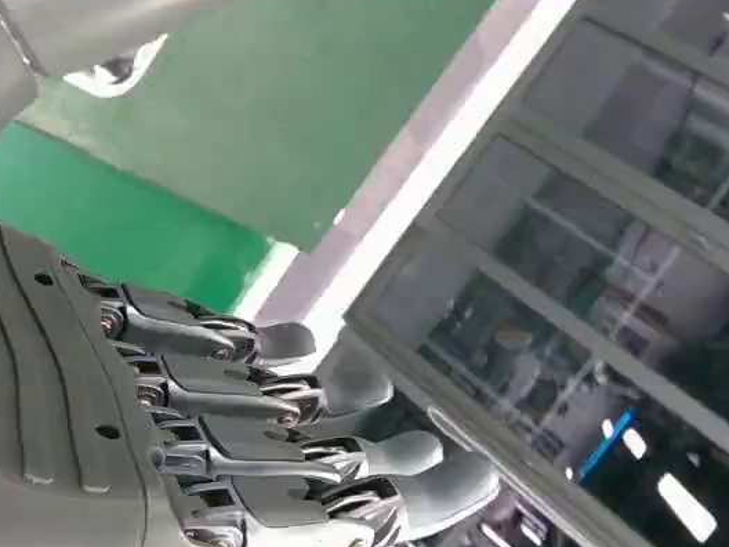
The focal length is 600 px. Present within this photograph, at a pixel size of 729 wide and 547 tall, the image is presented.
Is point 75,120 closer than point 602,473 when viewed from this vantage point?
Yes

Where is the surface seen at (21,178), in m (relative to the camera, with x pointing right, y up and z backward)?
(-0.238, 0.066, -0.412)

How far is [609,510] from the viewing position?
2.324 meters

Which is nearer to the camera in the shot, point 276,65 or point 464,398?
point 276,65

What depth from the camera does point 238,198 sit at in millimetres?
561

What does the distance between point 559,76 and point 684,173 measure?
66.8 cm

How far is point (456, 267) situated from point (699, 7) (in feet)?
4.890

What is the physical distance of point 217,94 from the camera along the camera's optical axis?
1.533 feet

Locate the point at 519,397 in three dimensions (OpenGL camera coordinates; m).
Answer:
(0.654, -0.519, -2.526)

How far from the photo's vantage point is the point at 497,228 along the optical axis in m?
2.632

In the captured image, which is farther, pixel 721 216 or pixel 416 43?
pixel 721 216

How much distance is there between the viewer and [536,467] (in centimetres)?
241.3

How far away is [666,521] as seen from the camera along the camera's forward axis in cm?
226.9

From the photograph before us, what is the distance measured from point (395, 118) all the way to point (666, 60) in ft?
7.530

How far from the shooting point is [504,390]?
8.376ft

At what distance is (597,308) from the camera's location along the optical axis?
2.467m

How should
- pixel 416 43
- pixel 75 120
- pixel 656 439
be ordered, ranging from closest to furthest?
pixel 75 120 → pixel 416 43 → pixel 656 439

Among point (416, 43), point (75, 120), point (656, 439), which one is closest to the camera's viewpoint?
point (75, 120)

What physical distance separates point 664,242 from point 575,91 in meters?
0.755

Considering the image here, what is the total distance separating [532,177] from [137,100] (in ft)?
7.839

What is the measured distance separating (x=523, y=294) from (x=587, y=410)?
0.532 metres

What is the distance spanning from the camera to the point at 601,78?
8.391 ft

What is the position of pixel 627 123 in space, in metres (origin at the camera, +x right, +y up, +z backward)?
(1.121, 0.640, -2.515)
